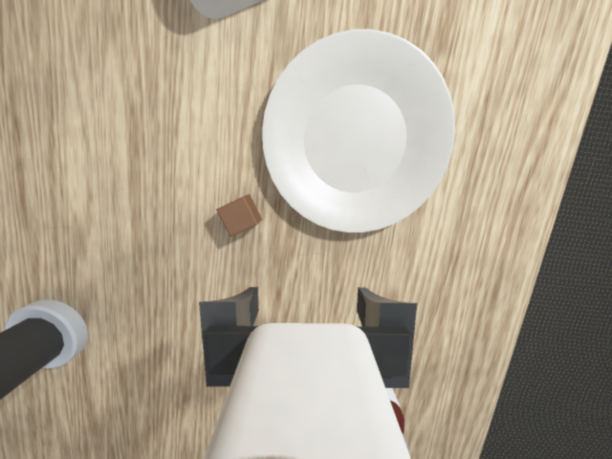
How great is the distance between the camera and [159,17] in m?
0.275

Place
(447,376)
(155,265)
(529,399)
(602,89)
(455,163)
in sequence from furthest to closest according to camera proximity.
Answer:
(529,399)
(602,89)
(447,376)
(155,265)
(455,163)

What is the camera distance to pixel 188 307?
1.133ft

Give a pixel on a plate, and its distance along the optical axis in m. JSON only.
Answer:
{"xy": [359, 130], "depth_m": 0.297}

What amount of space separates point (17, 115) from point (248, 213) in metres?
0.285

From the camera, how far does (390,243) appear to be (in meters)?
0.329

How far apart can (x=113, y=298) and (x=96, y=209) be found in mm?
118

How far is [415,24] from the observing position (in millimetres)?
279

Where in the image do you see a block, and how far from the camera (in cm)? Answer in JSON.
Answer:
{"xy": [239, 215], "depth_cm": 28.5}

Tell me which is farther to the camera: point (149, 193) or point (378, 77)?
point (149, 193)

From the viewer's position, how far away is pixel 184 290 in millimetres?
340

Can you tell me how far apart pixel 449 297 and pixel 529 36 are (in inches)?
12.23

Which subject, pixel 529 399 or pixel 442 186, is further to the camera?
pixel 529 399

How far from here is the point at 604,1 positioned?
0.276 meters

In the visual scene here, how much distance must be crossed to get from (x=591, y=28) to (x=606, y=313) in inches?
70.13

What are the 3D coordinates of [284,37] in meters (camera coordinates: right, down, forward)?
(-0.023, -0.207, 0.280)

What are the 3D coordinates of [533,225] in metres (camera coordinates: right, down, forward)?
(0.285, -0.005, 0.326)

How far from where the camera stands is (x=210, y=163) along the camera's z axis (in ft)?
1.006

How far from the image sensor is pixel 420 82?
0.276 metres
